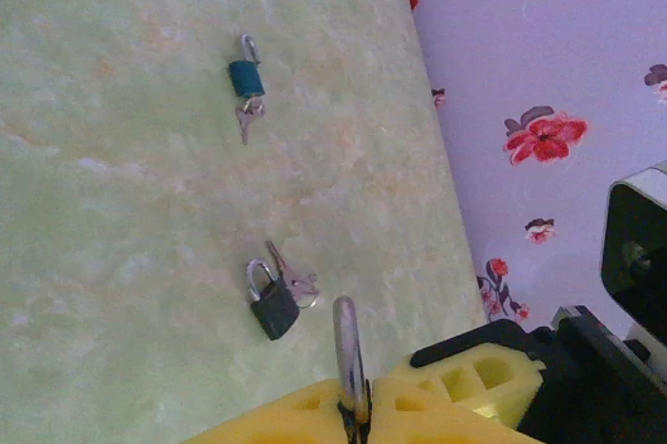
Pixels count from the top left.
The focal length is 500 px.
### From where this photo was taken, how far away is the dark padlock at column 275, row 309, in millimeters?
319

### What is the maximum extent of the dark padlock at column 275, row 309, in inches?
2.0

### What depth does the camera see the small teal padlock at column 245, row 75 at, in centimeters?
35.6

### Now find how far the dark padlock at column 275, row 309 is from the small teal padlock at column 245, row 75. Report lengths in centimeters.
16.9

